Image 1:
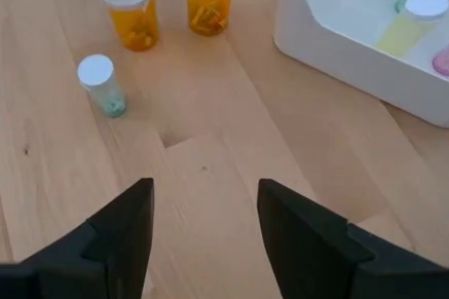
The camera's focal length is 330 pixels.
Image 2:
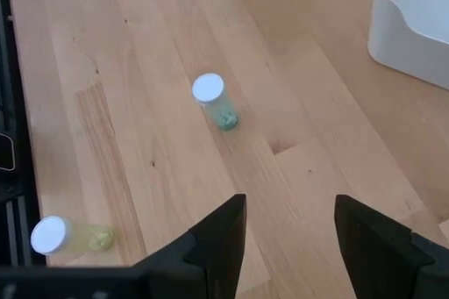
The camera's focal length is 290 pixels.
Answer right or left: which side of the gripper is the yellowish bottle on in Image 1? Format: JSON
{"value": "right"}
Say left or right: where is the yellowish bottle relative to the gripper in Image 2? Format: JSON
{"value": "left"}
